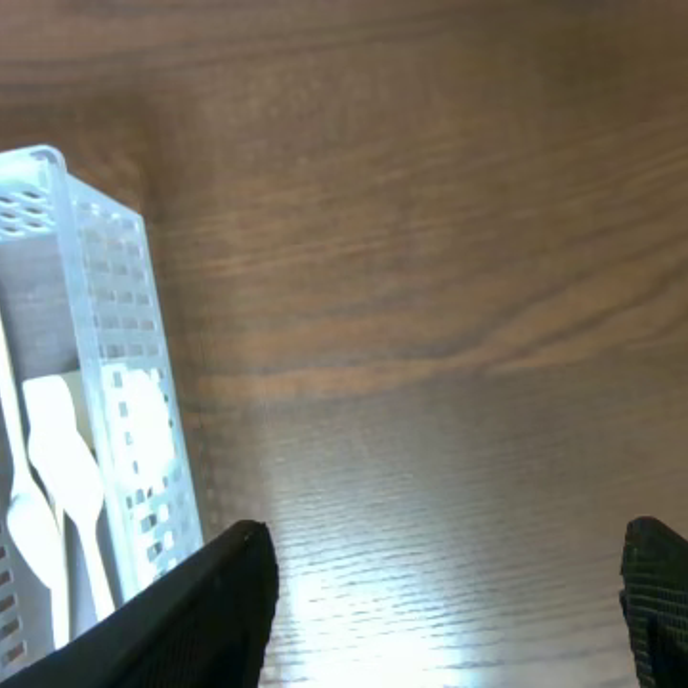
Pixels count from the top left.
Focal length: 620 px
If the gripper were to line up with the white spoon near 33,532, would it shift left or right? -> Left.
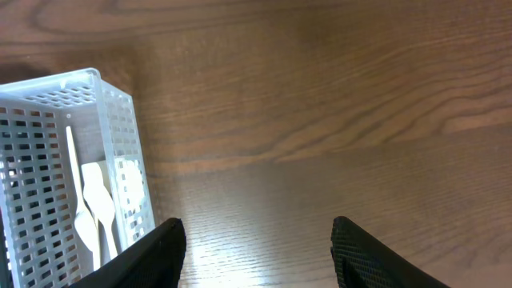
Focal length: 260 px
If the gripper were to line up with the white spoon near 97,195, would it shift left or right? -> Left.
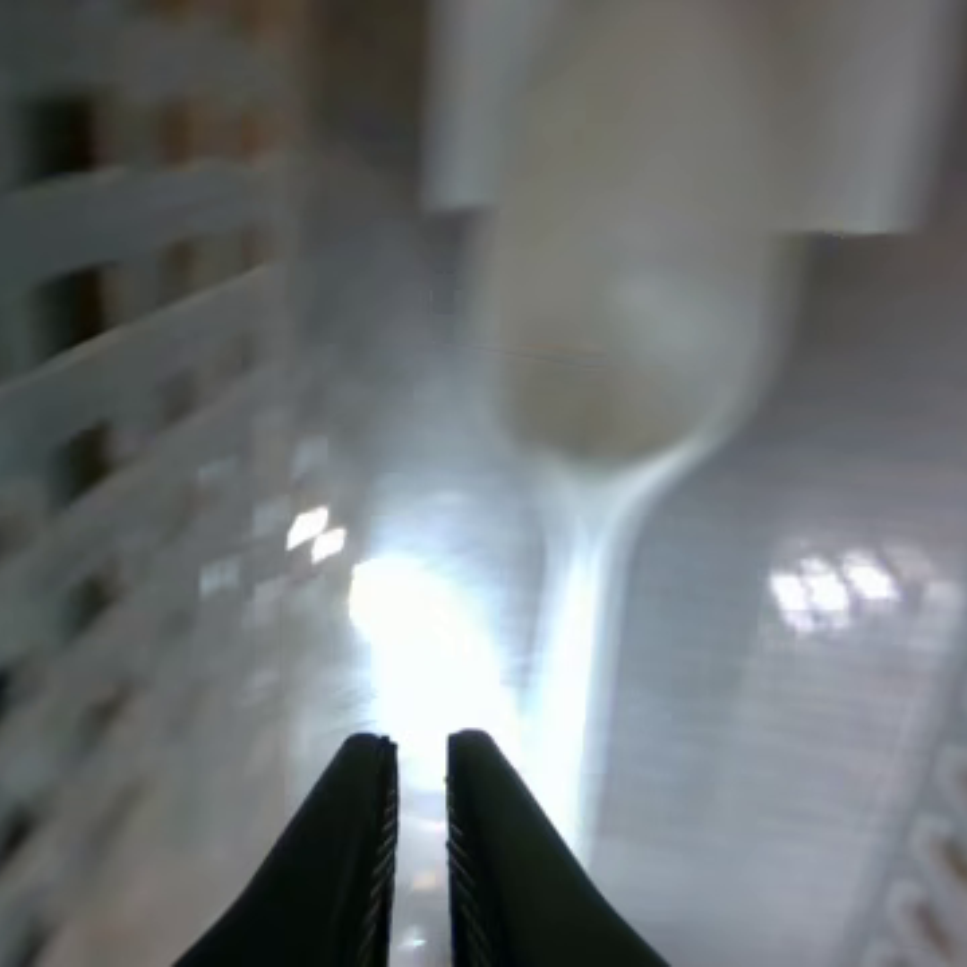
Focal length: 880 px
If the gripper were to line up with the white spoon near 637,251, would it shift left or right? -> Right.
